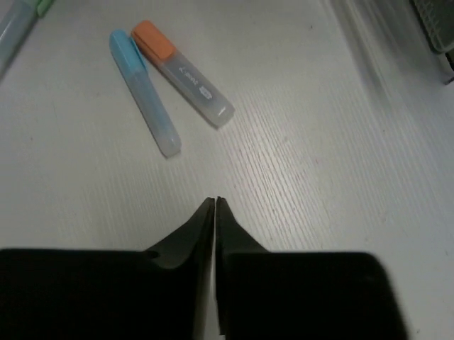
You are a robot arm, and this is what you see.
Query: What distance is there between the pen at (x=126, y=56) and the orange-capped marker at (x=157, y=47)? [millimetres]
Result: about 27 millimetres
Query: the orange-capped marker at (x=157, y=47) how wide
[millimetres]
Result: about 23 millimetres
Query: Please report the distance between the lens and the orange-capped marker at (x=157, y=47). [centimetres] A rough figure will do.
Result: about 24 centimetres
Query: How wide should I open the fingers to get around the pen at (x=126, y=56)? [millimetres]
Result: about 19 millimetres
